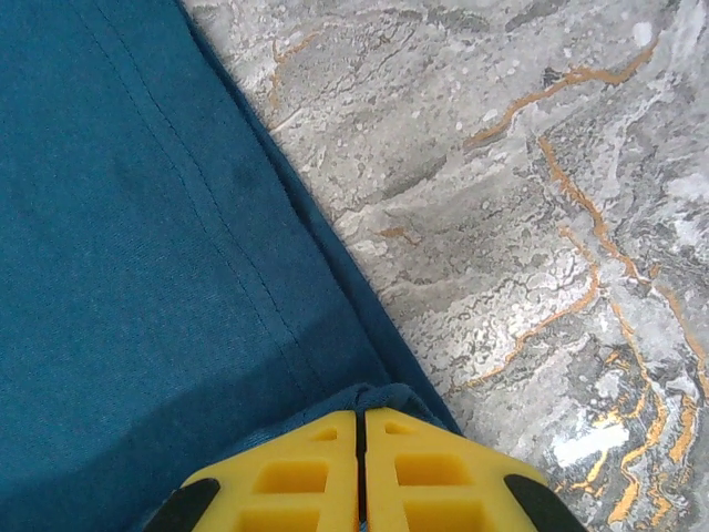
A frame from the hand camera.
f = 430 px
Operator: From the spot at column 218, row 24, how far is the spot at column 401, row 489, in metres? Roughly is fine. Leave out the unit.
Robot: 0.12
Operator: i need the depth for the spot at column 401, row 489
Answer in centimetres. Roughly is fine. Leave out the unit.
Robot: 6
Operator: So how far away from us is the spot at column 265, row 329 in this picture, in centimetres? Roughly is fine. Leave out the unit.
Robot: 12
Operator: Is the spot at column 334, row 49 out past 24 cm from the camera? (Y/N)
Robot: N
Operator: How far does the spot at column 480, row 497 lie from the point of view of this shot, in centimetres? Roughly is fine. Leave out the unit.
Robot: 6
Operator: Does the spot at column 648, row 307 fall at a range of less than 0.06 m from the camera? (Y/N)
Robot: N
